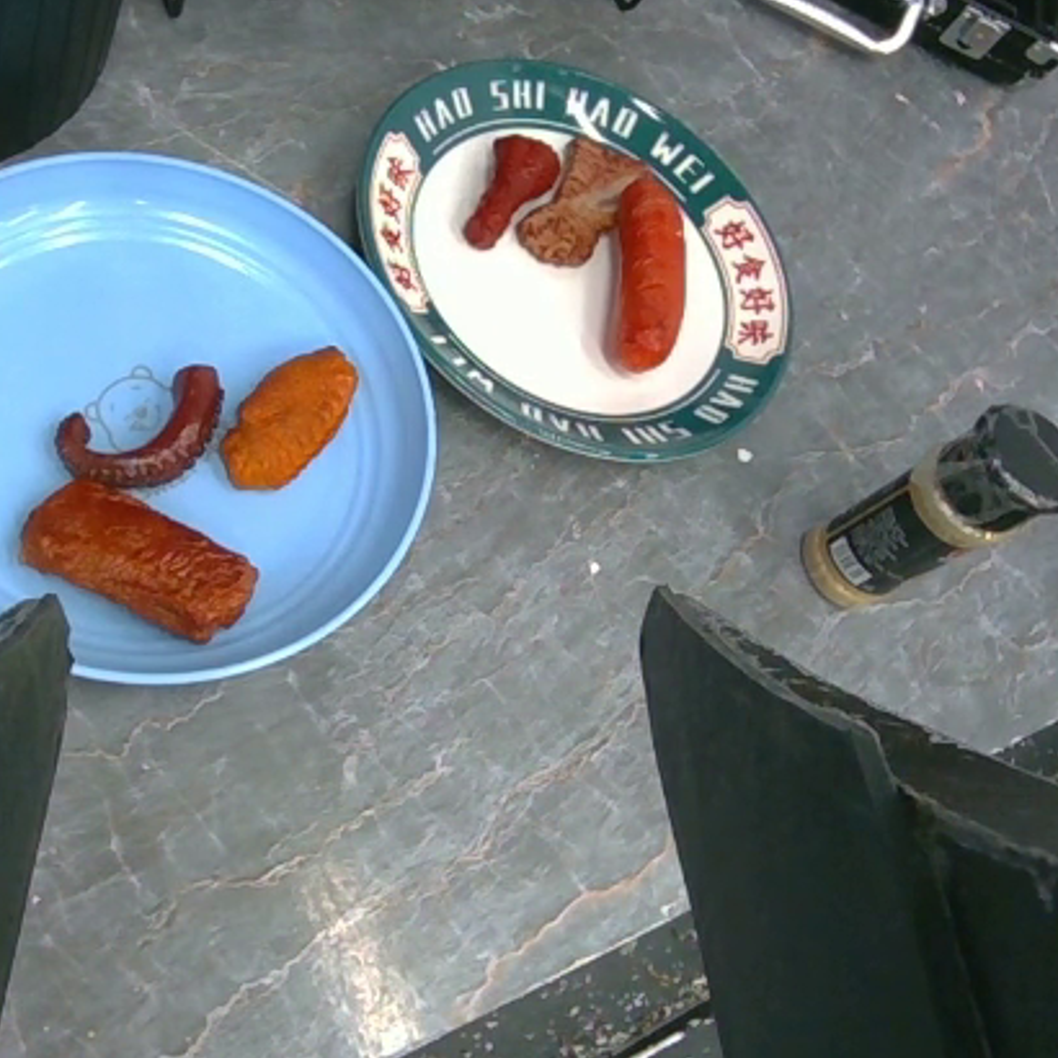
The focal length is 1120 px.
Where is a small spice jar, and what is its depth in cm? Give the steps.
Position in the image: (994, 478)
Edges: (917, 465), (961, 552)
Size in pixels = √((961 − 917)² + (552 − 465)²) = 97 px
Physical size ≈ 3.5 cm
Distance = focal length × physical size / size in pixels = 1120 × 3.5 / 97 = 40.4 cm
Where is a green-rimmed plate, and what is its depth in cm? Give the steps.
Position in the image: (509, 313)
Edges: (390, 112), (759, 407)
Size in pixels = √((759 − 390)² + (407 − 112)²) = 472 px
Physical size ≈ 19.7 cm
Distance = focal length × physical size / size in pixels = 1120 × 19.7 / 472 = 46.7 cm
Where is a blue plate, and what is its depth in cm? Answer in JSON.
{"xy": [99, 272], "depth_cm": 40.7}
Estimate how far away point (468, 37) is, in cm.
53.4
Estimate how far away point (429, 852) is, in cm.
36.5
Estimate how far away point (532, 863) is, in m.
0.374
